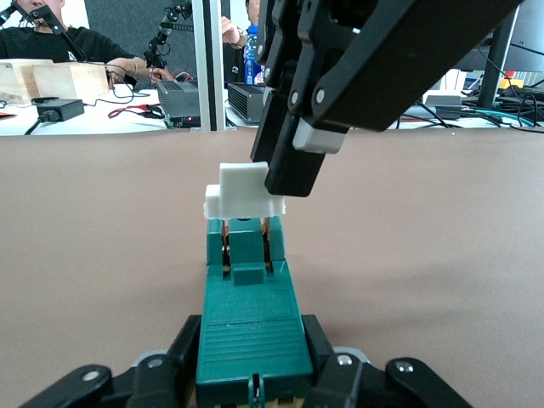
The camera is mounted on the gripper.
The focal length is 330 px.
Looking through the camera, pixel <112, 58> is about 1.645 m away.
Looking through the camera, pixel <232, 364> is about 0.115 m away.
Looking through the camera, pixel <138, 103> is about 0.858 m away.
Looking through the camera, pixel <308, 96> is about 0.128 m away.
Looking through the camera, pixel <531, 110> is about 0.780 m away.
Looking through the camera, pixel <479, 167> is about 0.420 m away.
